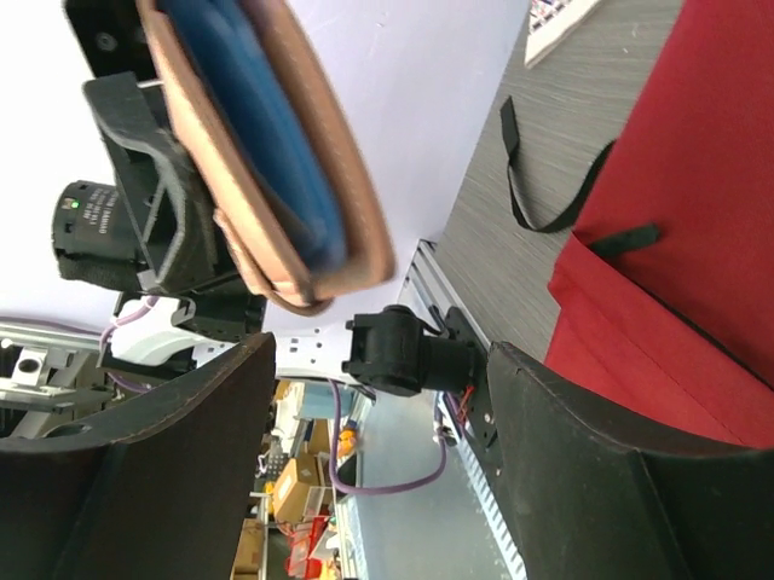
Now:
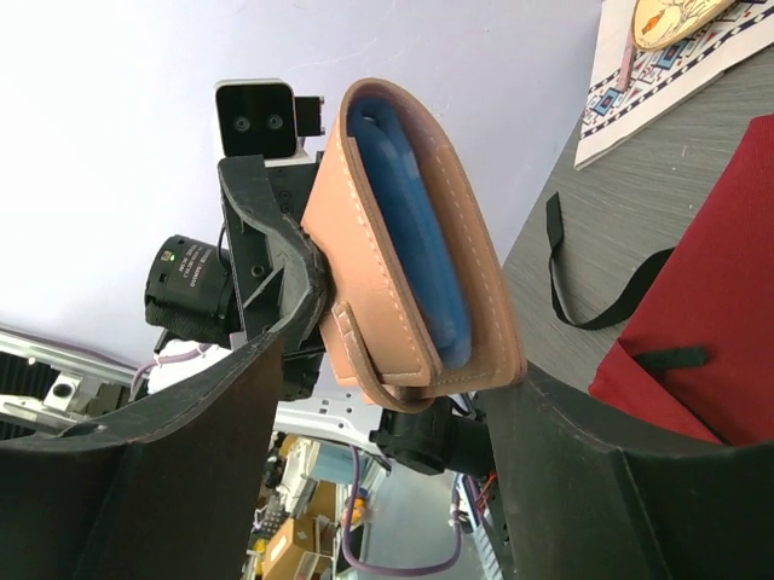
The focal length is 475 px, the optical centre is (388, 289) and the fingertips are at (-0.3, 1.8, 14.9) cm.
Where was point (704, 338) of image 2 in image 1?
[655, 216]
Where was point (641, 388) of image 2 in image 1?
[597, 276]
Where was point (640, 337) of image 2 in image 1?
[593, 226]
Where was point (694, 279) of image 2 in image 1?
[643, 156]
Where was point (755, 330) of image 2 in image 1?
[703, 198]
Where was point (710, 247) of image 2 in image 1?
[657, 119]
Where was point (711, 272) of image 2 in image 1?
[659, 146]
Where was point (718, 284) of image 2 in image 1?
[666, 157]
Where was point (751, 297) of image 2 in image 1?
[699, 165]
